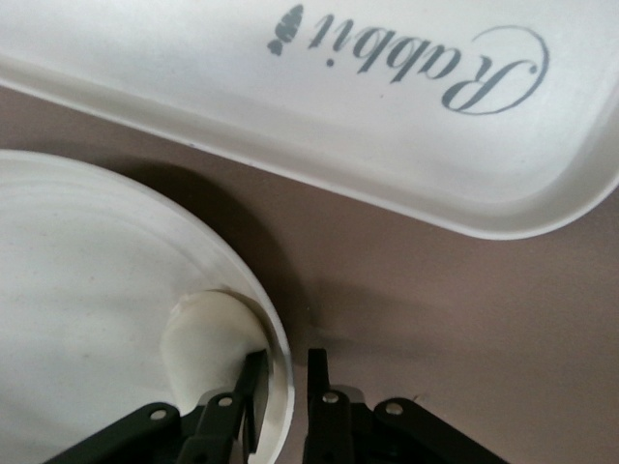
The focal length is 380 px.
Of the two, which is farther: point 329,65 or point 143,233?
point 143,233

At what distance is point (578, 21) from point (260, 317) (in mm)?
146

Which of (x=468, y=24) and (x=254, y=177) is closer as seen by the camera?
(x=468, y=24)

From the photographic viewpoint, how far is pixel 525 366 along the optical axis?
151mm

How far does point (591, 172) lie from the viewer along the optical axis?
11.5 centimetres

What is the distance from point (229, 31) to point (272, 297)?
0.347 ft

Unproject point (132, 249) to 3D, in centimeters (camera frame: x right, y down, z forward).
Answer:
(-7.6, 0.7, 15.8)

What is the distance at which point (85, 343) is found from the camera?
0.180 m

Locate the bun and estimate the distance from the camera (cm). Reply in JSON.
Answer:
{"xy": [209, 339], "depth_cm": 14.9}

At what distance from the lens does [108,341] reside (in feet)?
0.584

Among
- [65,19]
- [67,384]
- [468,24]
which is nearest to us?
[468,24]

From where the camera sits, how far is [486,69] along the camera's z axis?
0.117m

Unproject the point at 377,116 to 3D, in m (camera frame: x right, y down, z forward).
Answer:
(0.023, -0.040, 0.128)

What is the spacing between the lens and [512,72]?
0.116 metres

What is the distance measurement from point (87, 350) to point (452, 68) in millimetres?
200

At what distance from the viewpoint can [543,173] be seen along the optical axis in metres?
0.123

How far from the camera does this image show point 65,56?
5.72 inches
